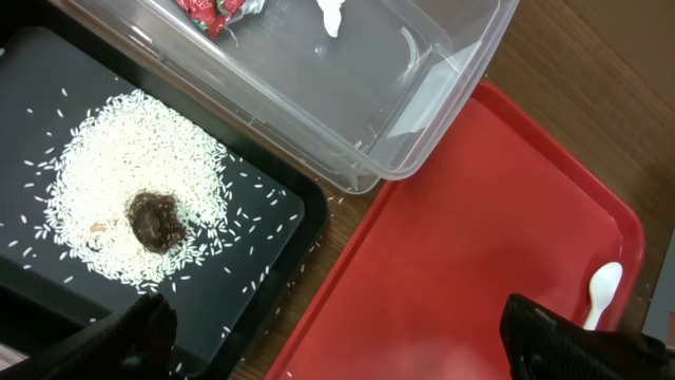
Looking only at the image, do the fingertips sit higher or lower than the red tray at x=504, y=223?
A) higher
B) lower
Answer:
B
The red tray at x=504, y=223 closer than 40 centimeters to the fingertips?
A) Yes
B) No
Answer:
A
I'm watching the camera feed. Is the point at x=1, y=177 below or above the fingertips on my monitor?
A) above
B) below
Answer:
A
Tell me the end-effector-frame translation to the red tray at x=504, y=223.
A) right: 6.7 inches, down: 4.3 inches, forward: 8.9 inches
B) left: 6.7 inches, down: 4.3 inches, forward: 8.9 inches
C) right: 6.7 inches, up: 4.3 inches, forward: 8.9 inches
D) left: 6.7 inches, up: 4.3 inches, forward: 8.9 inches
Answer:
A
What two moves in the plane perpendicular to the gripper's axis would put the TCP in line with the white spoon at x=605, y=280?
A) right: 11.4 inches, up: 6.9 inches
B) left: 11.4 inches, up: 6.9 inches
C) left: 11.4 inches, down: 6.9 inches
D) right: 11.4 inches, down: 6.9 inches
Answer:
D
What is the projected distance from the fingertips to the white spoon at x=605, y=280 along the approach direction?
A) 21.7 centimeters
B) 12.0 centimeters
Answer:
A
